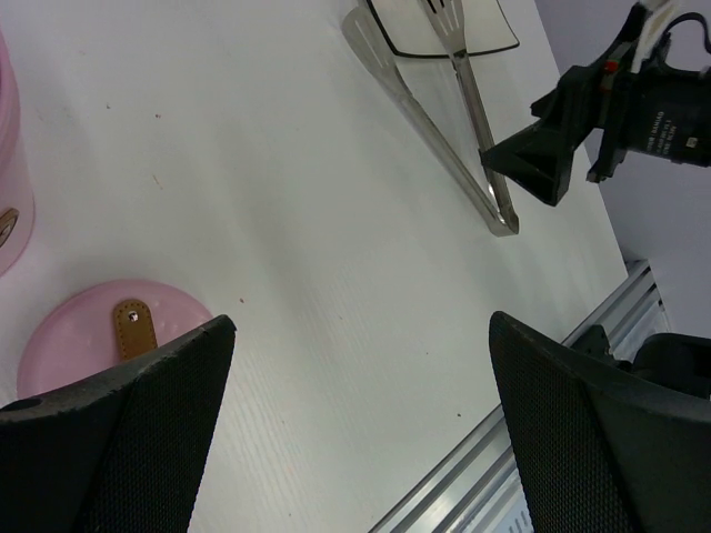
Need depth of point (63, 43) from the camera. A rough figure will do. I'd say 10 in.
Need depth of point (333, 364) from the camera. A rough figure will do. I'd say 13 in.
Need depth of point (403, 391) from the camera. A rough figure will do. I'd say 15 in.
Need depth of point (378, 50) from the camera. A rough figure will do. I'd say 16 in.
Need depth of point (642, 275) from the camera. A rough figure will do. I'd say 27 in.
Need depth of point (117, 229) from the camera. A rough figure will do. I'd say 11 in.
